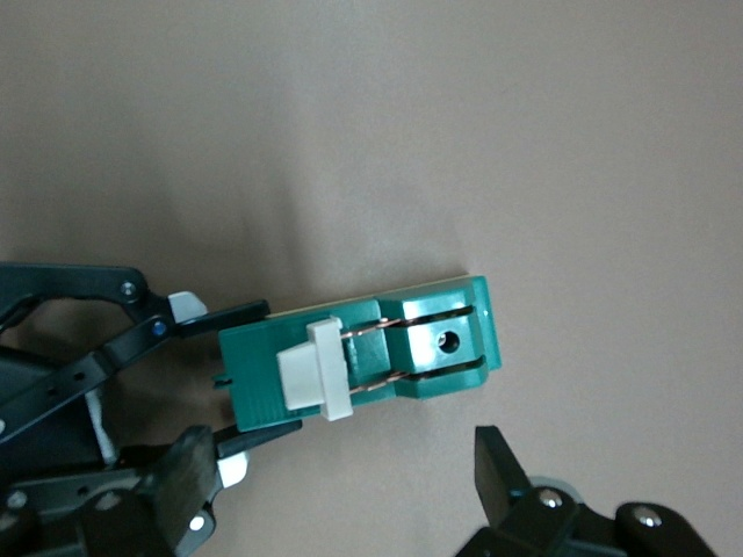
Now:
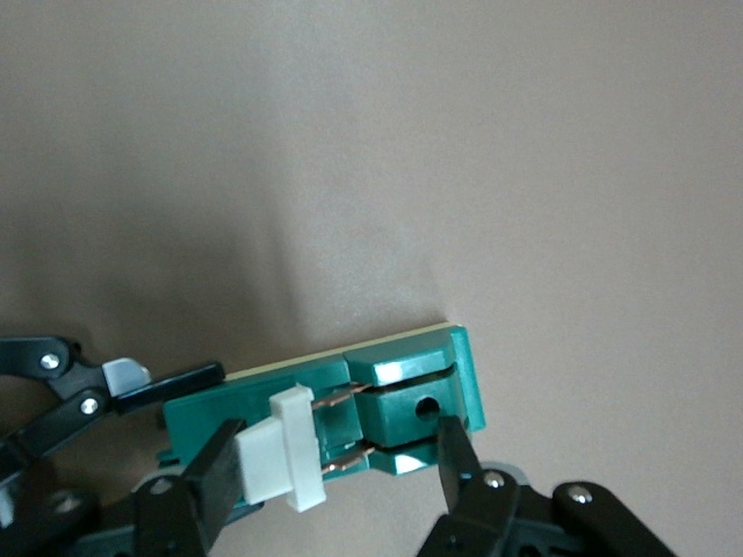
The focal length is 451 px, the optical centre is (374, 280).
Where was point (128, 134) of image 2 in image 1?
[187, 98]
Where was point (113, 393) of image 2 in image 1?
[177, 320]
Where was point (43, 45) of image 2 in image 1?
[116, 19]
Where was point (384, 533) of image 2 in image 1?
[407, 462]
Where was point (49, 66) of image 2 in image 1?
[120, 38]
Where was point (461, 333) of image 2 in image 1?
[481, 282]
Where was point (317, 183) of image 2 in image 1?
[353, 145]
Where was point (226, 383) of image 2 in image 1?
[270, 318]
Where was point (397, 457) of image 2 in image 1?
[421, 383]
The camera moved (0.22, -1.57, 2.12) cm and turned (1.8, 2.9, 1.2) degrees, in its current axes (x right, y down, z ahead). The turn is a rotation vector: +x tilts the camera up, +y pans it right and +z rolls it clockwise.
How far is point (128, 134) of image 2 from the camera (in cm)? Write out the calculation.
Same point in image 1: (187, 98)
Lens distortion: small
Without the rotation = (187, 98) rotated by (-1.8, -2.9, -1.2) degrees = (158, 115)
Parallax in x = 158 − 128 = 30 px
Pixels from centre = 158 − 374 = -216 px
Depth = (focal length × move right − pixels from centre × move ahead) ÷ parallax = (451 × 0.22 − (-216) × 2.12) ÷ 30 = (99.22 − (-457.92)) ÷ 30 = 557.14 ÷ 30 = 18.6 cm
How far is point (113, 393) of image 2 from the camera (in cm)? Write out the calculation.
Same point in image 1: (177, 320)
Lens distortion: small
Without the rotation = (177, 320) rotated by (-1.8, -2.9, -1.2) degrees = (149, 340)
Parallax in y = 340 − 393 = -53 px
Pixels from centre = 340 − 280 = 60 px
Depth = (focal length × move down − pixels from centre × move ahead) ÷ parallax = (451 × (-1.57) − 60 × 2.12) ÷ (-53) = (-708.07 − 127.2) ÷ (-53) = -835.27 ÷ (-53) = 15.8 cm
